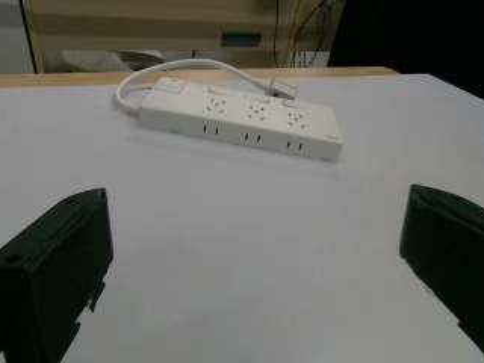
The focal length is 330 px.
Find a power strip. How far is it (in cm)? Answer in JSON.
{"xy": [259, 121], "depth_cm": 34.3}
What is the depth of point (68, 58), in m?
1.756
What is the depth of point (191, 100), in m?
0.359
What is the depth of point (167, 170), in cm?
29.8
